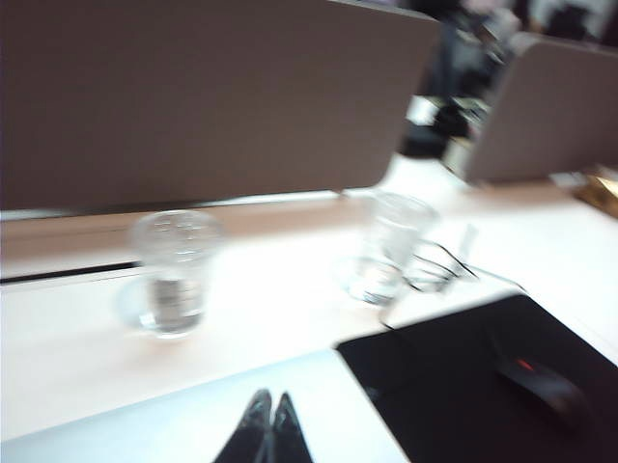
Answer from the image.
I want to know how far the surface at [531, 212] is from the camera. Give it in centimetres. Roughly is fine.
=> approximately 100cm
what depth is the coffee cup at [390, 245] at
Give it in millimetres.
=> approximately 547mm
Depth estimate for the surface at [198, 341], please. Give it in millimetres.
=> approximately 506mm
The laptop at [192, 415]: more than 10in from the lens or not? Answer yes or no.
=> yes
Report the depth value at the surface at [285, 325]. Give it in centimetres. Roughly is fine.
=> approximately 55cm
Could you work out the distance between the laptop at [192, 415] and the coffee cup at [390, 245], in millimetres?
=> approximately 293mm
